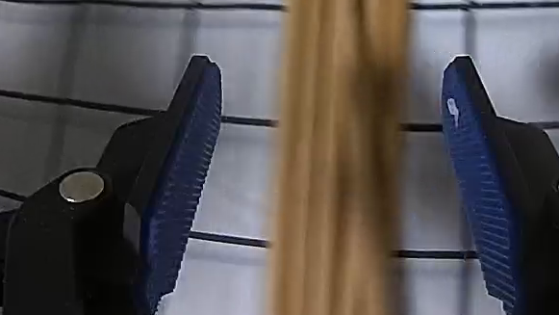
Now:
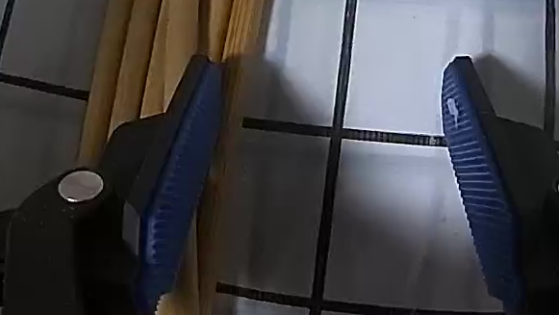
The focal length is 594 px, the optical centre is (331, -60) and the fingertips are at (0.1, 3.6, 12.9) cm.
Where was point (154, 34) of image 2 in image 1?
[327, 72]
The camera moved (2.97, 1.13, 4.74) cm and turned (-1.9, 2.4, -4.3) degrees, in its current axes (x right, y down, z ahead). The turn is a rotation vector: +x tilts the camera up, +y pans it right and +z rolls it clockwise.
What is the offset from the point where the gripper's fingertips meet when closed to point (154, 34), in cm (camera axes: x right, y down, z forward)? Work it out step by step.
Match in image 1: (327, 72)
Lens distortion: small
Corrected for the turn = (327, 72) rotated by (1.9, -2.4, 4.3) degrees = (293, 50)
Shift in x = 293 - 154 = 139 px
Pixels from centre = 293 - 331 = -38 px
Depth = (focal length * move right - pixels from centre * move ahead) / shift = (594 * 2.97 - (-38) * 4.74) / 139 = (1764.18 - (-180.12)) / 139 = 1944.3 / 139 = 14.0 cm
Right of the camera ~ -4.3 cm
Down from the camera ~ 2.3 cm
From the fingertips = (right, down, depth) - fingertips = (-4.3, 2.3, 14.0) - (0.1, 3.6, 12.9) = (-4.4, -1.3, 1.1) cm
Between the fingers? maybe
